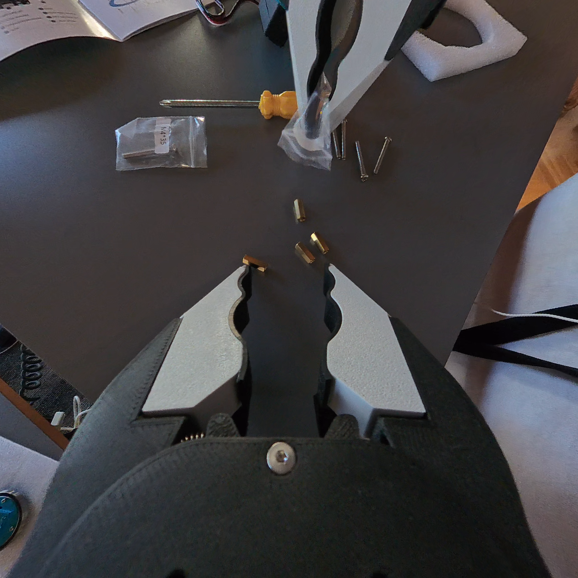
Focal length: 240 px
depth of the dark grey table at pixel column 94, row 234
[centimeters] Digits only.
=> 15.4
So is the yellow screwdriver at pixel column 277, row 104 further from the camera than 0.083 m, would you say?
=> yep
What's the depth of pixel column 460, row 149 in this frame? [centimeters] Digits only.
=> 20.6
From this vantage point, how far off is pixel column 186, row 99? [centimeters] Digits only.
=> 19.5
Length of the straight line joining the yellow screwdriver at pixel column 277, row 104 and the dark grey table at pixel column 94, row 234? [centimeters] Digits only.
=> 16.0
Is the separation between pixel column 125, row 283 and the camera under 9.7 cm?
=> nope
